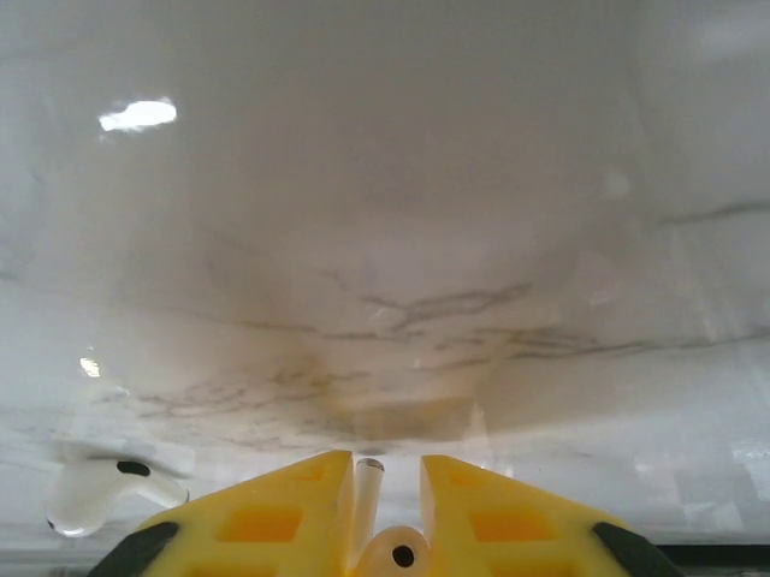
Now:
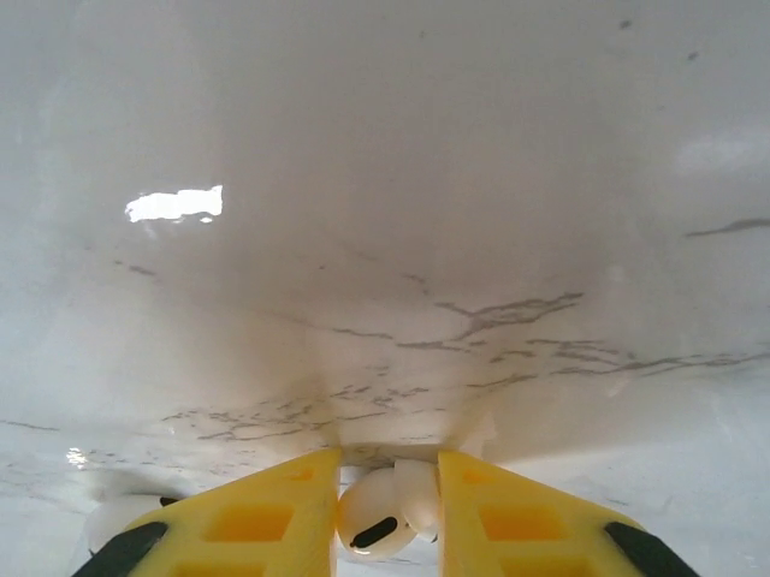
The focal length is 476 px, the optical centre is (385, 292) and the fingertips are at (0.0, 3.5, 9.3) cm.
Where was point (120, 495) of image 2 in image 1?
[83, 458]
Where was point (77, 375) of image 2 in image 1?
out of view
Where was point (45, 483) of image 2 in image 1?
[3, 451]
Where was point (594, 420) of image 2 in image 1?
[558, 397]
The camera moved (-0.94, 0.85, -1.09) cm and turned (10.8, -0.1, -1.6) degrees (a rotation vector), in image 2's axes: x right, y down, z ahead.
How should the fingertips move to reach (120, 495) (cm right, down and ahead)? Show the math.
Match in image 1: (83, 458)
Lens distortion: small
Corrected for the turn = (83, 458) rotated by (-10.8, 0.1, 1.6) degrees = (51, 557)
Disparity in x = 51 - 120 = -69 px
Pixels from centre = 51 - 385 = -334 px
Depth = (focal length * move right - pixels from centre * move ahead) / disparity = (476 * (-0.94) - (-334) * (-1.09)) / (-69) = (-447.44 - 364.06) / (-69) = -811.5 / (-69) = 11.8 cm
Right of the camera = (x - centre x) * depth / focal length = (120 - 385) * 11.8 / 476 = -6.6 cm
Down from the camera = (y - centre y) * depth / focal length = (495 - 292) * 11.8 / 476 = 5.0 cm
From the fingertips = (right, down, depth) - fingertips = (-6.6, 5.0, 11.8) - (0.0, 3.5, 9.3) = (-6.6, 1.5, 2.5) cm
Is that point where the fingertips would close? no
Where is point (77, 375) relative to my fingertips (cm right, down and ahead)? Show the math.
Match in image 1: out of view, so can't triangulate
Depth: about 7.5 cm
Right of the camera = (x - centre x) * depth / focal length = (77 - 385) * 7.5 / 476 = -4.9 cm
Down from the camera = (y - centre y) * depth / focal length = (375 - 292) * 7.5 / 476 = 1.3 cm
From the fingertips = (right, down, depth) - fingertips = (-4.9, 1.3, 7.5) - (0.0, 3.5, 9.3) = (-4.9, -2.2, -1.8) cm
Is that point where the fingertips would close? no
